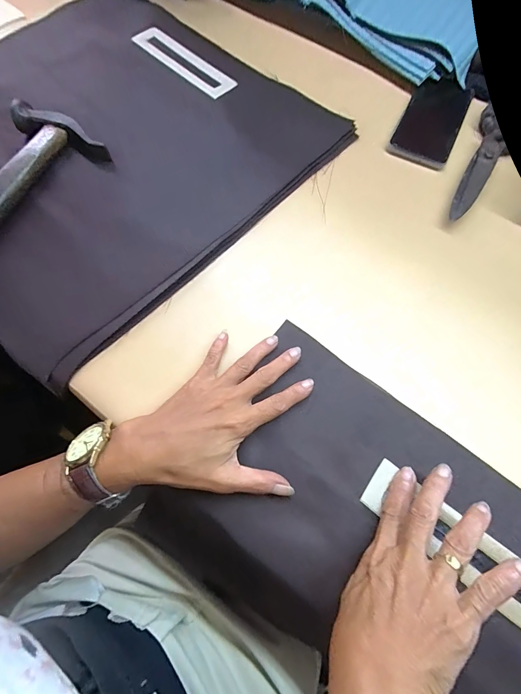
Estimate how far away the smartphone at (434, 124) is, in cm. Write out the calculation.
Edge pixels: (448, 79), (412, 162)
Physical size across the line of sight ~ 11.4 cm
Size in pixels = sqrt((448 - 412)**2 + (162 - 79)**2) = 90 px
Focal length ~ 330 px
Depth = focal length * physical size / size in pixels = 330 * 11.4 / 90 = 41.8 cm
